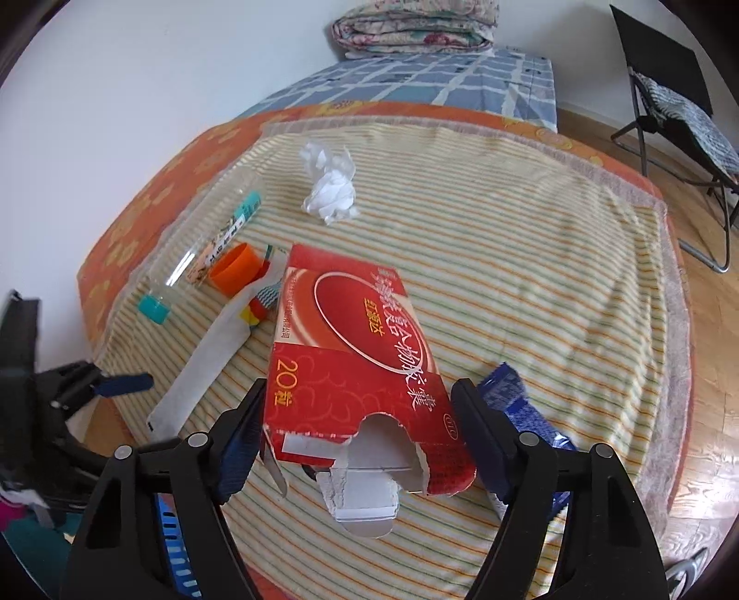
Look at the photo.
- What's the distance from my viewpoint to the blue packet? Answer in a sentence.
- The camera sees the blue packet at a depth of 13.0 cm.
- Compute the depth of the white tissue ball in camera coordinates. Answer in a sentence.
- The white tissue ball appears at a camera distance of 23.1 cm.
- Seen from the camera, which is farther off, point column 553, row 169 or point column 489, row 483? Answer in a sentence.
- Of point column 553, row 169 and point column 489, row 483, the camera is farther from point column 553, row 169.
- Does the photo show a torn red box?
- Yes.
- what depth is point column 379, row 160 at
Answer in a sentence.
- The distance between the camera and point column 379, row 160 comes out to 29.1 cm.
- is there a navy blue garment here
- No.
